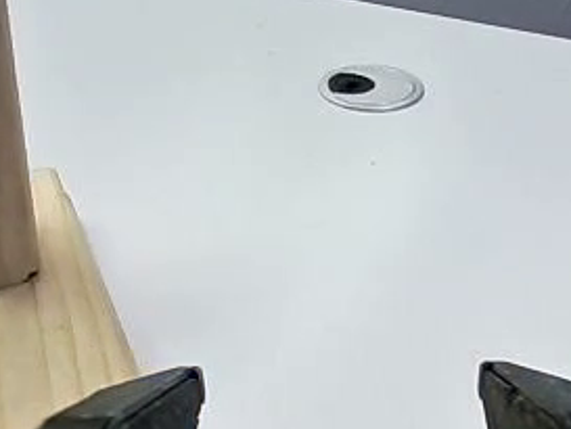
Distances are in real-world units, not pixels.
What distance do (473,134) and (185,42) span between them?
201 mm

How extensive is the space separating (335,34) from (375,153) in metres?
0.154

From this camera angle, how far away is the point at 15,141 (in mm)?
201

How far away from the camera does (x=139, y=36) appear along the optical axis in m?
0.447

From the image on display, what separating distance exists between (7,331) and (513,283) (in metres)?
0.174

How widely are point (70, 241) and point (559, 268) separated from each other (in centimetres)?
18.1

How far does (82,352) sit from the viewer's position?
7.46 inches

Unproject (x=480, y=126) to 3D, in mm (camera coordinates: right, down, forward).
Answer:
(99, -43, 334)

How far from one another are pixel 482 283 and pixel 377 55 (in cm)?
21.8

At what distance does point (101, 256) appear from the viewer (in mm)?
250

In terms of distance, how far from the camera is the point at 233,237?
25.9 cm

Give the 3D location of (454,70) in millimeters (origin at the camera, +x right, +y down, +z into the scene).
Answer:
(99, -82, 392)

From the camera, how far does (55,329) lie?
0.198 metres

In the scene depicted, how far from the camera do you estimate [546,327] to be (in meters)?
0.210

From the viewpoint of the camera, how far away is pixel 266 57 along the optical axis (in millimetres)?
414

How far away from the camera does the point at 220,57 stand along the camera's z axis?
415mm

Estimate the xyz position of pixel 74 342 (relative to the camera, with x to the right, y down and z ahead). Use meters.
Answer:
(-0.064, 0.039, 0.193)
